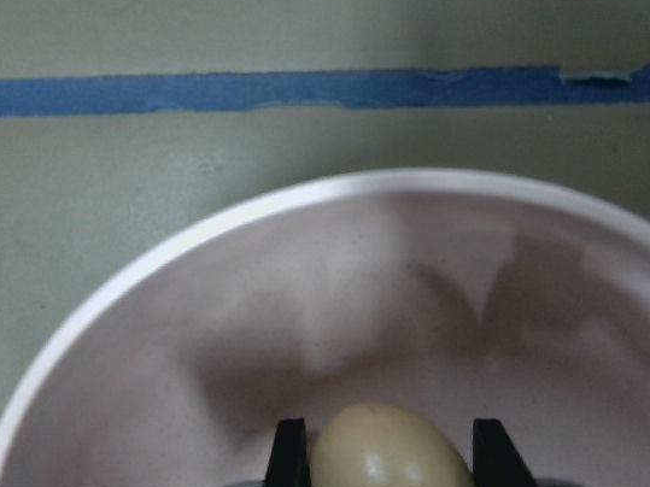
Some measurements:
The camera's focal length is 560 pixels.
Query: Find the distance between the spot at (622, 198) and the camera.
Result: 5.9 inches.
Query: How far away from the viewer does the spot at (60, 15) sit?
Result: 5.8 inches.
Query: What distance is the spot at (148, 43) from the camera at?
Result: 5.8 inches.
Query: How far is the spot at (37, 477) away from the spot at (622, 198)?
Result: 7.1 inches.
